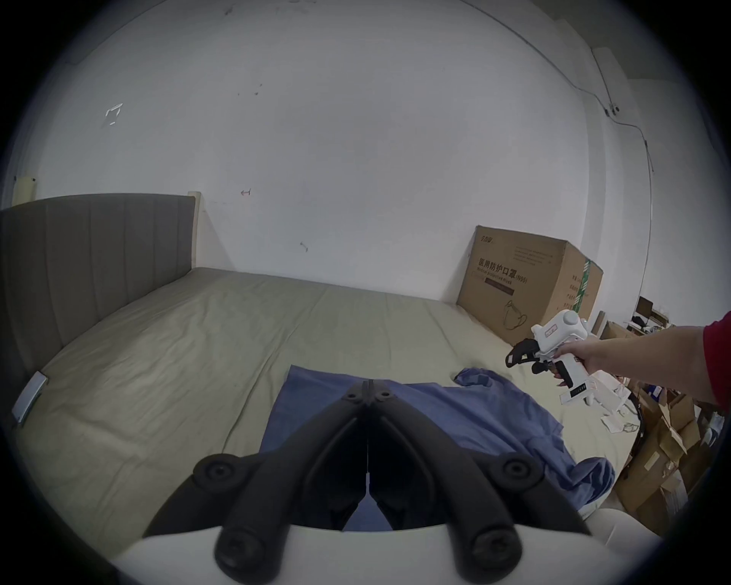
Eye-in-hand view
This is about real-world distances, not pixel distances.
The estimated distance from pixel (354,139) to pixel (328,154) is 14.4 cm.
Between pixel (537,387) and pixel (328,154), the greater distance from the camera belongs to pixel (328,154).
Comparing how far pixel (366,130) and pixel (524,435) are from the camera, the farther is pixel (366,130).
